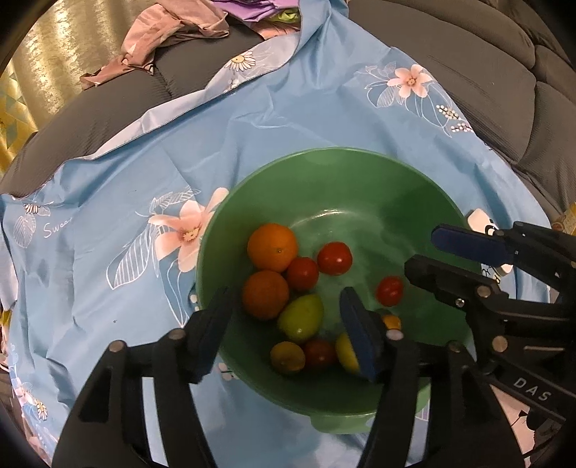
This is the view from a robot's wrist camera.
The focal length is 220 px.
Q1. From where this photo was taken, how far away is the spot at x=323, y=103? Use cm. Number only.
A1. 40.2

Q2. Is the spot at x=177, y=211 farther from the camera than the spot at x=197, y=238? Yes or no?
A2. yes

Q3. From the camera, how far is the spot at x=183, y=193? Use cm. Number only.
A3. 26.0

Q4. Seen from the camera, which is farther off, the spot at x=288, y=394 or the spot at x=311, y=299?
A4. spot at x=311, y=299

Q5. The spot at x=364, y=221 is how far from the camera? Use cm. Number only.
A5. 22.0

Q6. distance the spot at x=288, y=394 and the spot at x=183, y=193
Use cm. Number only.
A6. 25.4

